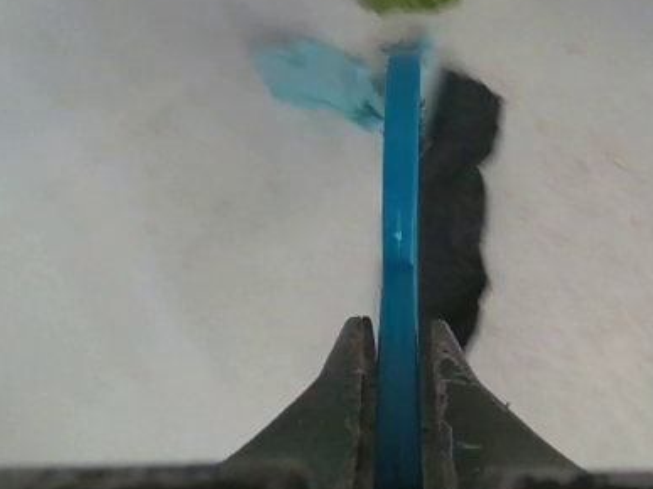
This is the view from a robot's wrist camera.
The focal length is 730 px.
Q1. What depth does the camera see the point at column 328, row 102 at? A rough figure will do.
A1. 13 inches

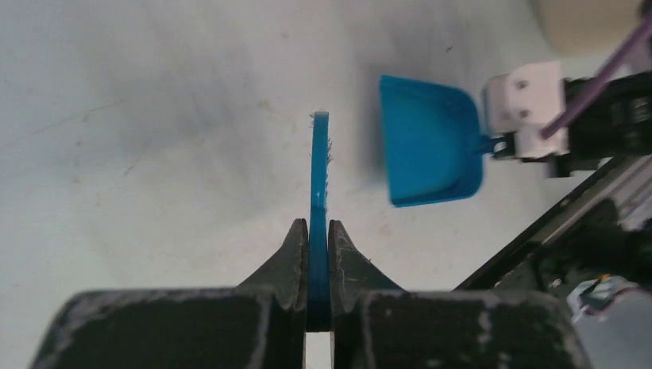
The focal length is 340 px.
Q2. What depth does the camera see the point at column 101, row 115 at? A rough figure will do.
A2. 10 inches

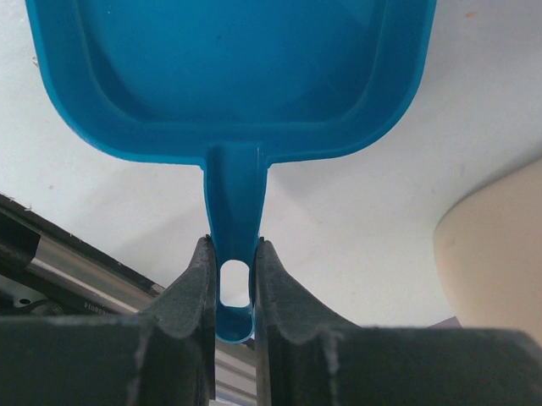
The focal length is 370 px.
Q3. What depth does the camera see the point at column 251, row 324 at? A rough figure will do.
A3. 5 inches

